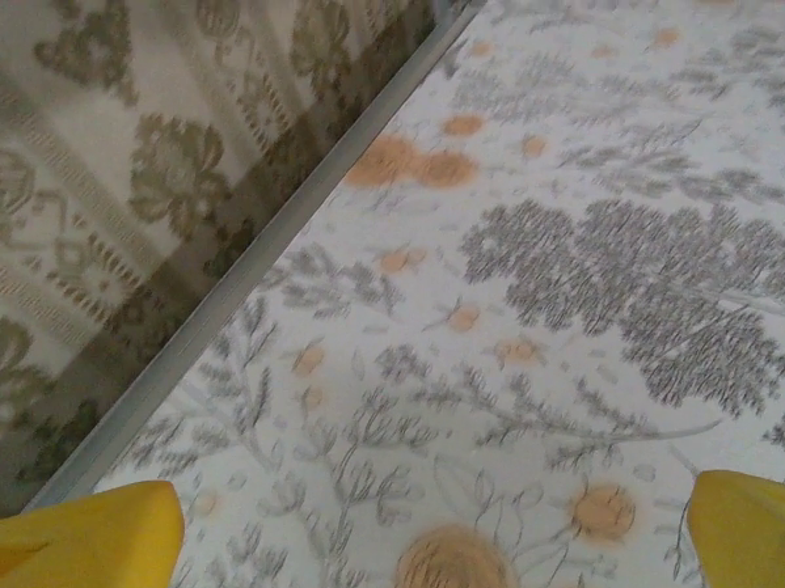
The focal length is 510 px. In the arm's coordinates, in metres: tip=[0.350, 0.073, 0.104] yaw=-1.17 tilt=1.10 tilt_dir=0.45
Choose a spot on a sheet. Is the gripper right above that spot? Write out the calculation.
Sheet: pixel (555, 307)
Where the gripper would land: (464, 586)
Error right in the image ≈ 0.046 m
Error up in the image ≈ 0.105 m
Image right, in the arm's axes = (cos(yaw), sin(yaw)) = (cos(-1.17), sin(-1.17)) = (0.390, -0.921)
Image up, in the arm's axes = (-sin(yaw), cos(yaw)) = (0.921, 0.390)
Move = error right · image right + error up · image up = 0.046 · (0.390, -0.921) + 0.105 · (0.921, 0.390) = (0.115, -0.001) m
New position = tip + move = (0.350, 0.073) + (0.115, -0.001) = (0.465, 0.072) m
Length of the move = √(0.115² + (-0.001)²) = 0.115 m
Lined up (within 0.02 m)? 0.115 ≥ 0.02, so no
